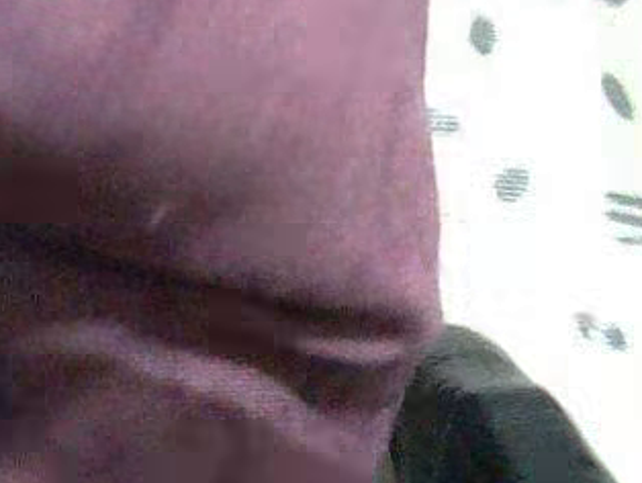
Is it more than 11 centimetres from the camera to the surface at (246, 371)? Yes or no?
no
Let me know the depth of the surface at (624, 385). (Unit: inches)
4.3 inches
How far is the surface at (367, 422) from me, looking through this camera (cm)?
8.2 centimetres
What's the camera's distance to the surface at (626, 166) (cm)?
12.4 centimetres
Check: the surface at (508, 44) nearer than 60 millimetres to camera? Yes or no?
no
